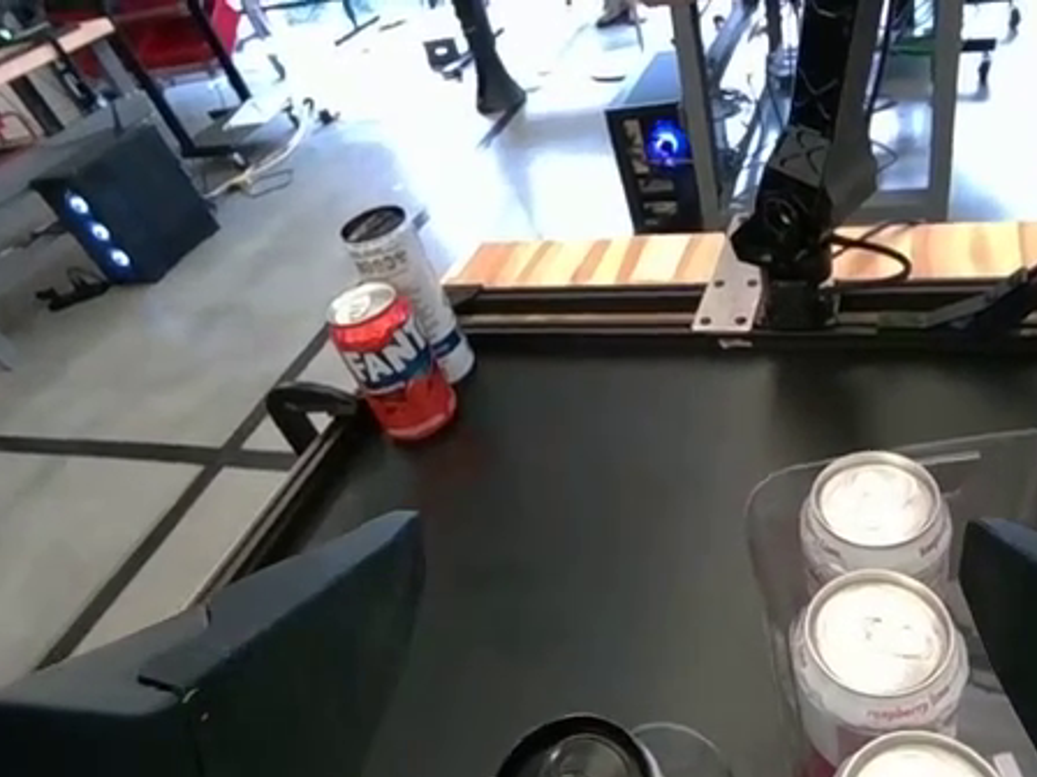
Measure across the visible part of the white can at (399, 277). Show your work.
Actual span ≈ 14.5 cm
Endpoints: (368, 212), (444, 373)
Span in pixels = √((444 − 368)² + (373 − 212)²) = 178 px
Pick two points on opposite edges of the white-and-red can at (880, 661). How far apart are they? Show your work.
Actual span ≈ 6.6 cm
Endpoints: (799, 699), (954, 627)
Span in pixels = √((954 − 799)² + (699 − 627)²) = 171 px
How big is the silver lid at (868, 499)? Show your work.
Actual span ≈ 5.5 cm
Endpoints: (813, 499), (938, 499)
Span in pixels = 938 − 813 = 125 px
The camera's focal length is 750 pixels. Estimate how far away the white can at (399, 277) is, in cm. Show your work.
Depth = focal length × actual span ÷ span in pixels = 750 × 14.5 ÷ 178 = 61.1 cm
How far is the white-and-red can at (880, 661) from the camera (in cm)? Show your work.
Depth = focal length × actual span ÷ span in pixels = 750 × 6.6 ÷ 171 = 28.9 cm
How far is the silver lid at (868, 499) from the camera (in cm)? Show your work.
Depth = focal length × actual span ÷ span in pixels = 750 × 5.5 ÷ 125 = 33.0 cm
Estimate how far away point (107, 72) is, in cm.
306.5
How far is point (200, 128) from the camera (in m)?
4.034
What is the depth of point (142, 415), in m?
2.324
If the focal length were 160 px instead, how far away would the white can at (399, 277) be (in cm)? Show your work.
Depth = focal length × actual span ÷ span in pixels = 160 × 14.5 ÷ 178 = 13.0 cm
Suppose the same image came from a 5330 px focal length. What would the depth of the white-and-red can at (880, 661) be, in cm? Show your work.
Depth = focal length × actual span ÷ span in pixels = 5330 × 6.6 ÷ 171 = 205.7 cm
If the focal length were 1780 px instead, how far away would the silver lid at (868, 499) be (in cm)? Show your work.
Depth = focal length × actual span ÷ span in pixels = 1780 × 5.5 ÷ 125 = 78.3 cm
